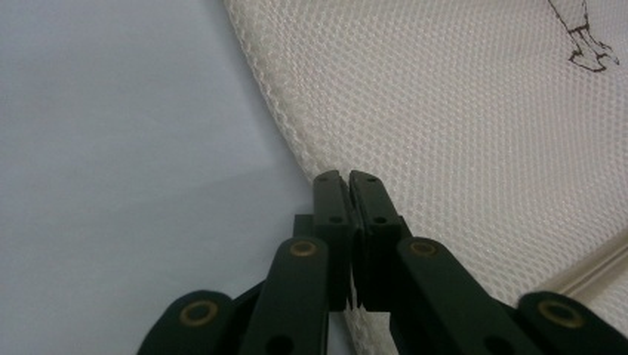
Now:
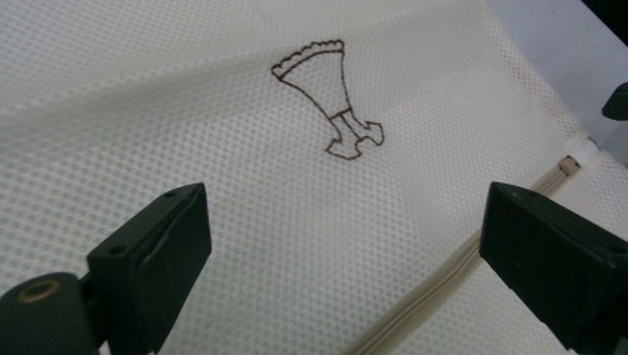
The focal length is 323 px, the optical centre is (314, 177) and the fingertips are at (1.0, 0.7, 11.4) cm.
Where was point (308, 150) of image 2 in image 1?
[553, 57]
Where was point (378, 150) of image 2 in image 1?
[618, 68]
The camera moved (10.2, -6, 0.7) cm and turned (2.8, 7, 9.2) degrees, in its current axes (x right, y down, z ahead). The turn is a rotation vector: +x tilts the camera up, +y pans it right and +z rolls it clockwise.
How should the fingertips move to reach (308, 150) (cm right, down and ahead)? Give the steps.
In image 1: (553, 57)
Lens distortion: small
Corrected for the turn = (553, 57) rotated by (-2.8, -7, -9.2) degrees = (475, 52)
Shift in x = 475 - 308 = 167 px
Pixels from centre = 475 - 314 = 161 px
Depth = (focal length × move right - pixels from centre × move ahead) / shift = (323 × 10.2 - 161 × 0.7) / 167 = (3294.6 - 112.7) / 167 = 3181.9 / 167 = 19.1 cm
Right of the camera = (x - centre x) × depth / focal length = (308 - 314) × 19.1 / 323 = -0.4 cm
Down from the camera = (y - centre y) × depth / focal length = (150 - 177) × 19.1 / 323 = -1.6 cm
Offset = (right, down, depth) - fingertips = (-0.4, -1.6, 19.1) - (1.0, 0.7, 11.4) = (-1.4, -2.3, 7.7) cm
If I closed now, would that point be between the fingertips? no
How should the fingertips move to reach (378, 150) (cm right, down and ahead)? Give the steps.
In image 1: (618, 68)
Lens distortion: small
Corrected for the turn = (618, 68) rotated by (-2.8, -7, -9.2) degrees = (530, 56)
Shift in x = 530 - 378 = 152 px
Pixels from centre = 530 - 314 = 216 px
Depth = (focal length × move right - pixels from centre × move ahead) / shift = (323 × 10.2 - 216 × 0.7) / 152 = (3294.6 - 151.2) / 152 = 3143.4 / 152 = 20.7 cm
Right of the camera = (x - centre x) × depth / focal length = (378 - 314) × 20.7 / 323 = 4.1 cm
Down from the camera = (y - centre y) × depth / focal length = (150 - 177) × 20.7 / 323 = -1.7 cm
Offset = (right, down, depth) - fingertips = (4.1, -1.7, 20.7) - (1.0, 0.7, 11.4) = (3.1, -2.4, 9.3) cm
If I closed now, would that point be between the fingertips? no
